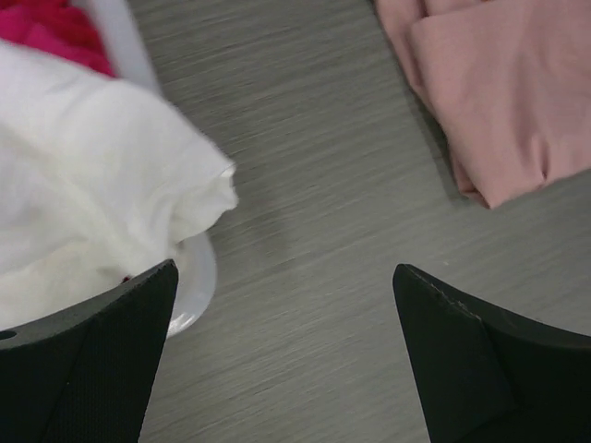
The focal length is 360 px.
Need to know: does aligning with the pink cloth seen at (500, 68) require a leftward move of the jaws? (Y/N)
N
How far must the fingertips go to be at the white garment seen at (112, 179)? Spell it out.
Eleven centimetres
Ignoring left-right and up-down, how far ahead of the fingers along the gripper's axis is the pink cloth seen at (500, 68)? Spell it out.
Twenty-four centimetres
